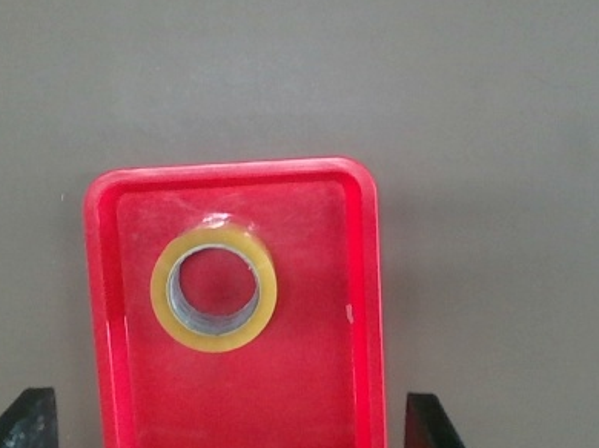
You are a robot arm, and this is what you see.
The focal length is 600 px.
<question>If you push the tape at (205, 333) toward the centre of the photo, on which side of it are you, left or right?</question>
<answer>left</answer>
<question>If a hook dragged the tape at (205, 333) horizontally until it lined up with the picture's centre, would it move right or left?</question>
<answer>right</answer>
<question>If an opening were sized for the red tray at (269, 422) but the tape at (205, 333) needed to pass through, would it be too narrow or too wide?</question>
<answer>too wide</answer>
